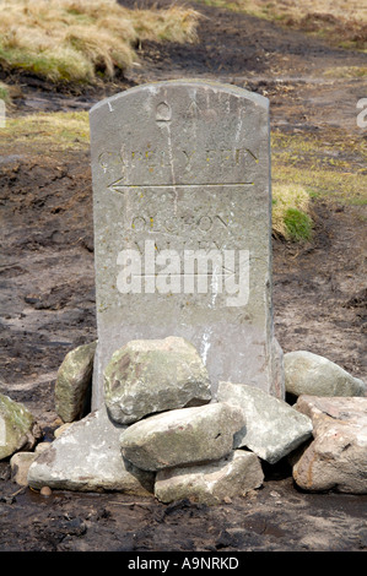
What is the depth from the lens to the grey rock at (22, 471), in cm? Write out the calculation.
Opposite edges: (30, 451), (20, 486)
True span across the line of sight ≈ 22.6 cm
Apparent span = √((30 − 20)² + (486 − 451)²) = 36 px
Focal length ≈ 870 px
Distance from the camera = focal length × true span / apparent span = 870 × 22.6 / 36 = 546.2 cm
